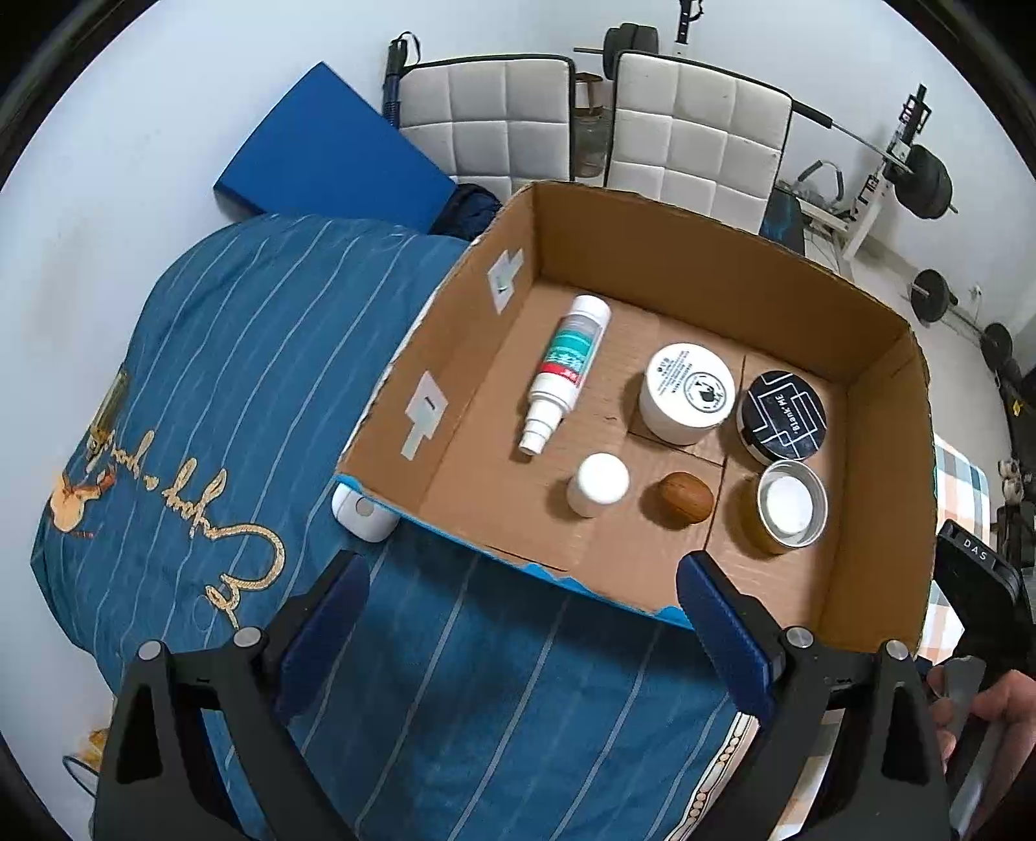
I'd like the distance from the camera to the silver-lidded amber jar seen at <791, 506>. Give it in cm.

22.9 centimetres

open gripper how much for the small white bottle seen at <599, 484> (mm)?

31 millimetres

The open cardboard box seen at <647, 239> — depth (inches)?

10.4 inches

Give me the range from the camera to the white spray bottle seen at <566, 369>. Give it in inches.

10.8 inches

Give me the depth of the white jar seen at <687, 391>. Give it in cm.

25.8 centimetres

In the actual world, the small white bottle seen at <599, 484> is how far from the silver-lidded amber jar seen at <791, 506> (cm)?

14.5 centimetres

